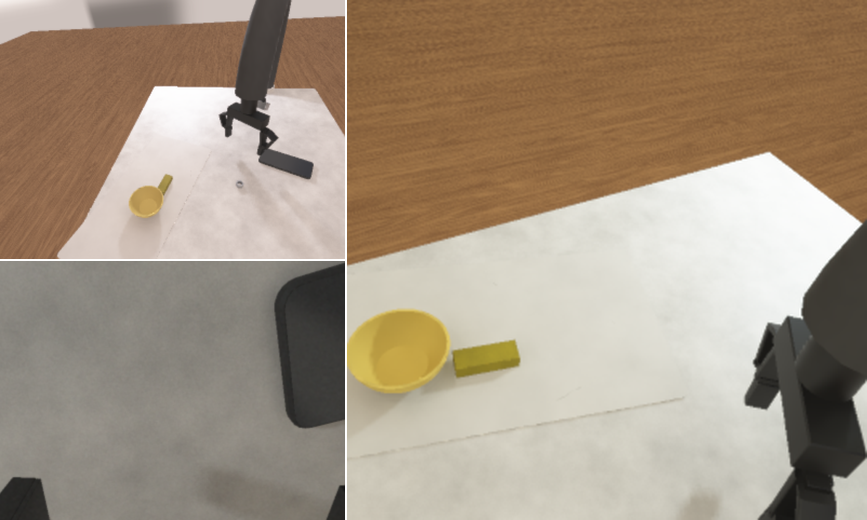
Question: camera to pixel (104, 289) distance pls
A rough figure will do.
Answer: 5 inches

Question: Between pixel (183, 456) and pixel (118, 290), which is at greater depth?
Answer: pixel (183, 456)

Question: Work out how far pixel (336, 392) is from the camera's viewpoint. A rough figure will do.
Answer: 5 inches

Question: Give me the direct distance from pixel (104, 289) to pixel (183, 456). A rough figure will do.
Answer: 4 inches

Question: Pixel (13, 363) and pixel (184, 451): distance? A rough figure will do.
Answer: 4 inches

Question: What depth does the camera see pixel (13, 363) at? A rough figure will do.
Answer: 5 inches

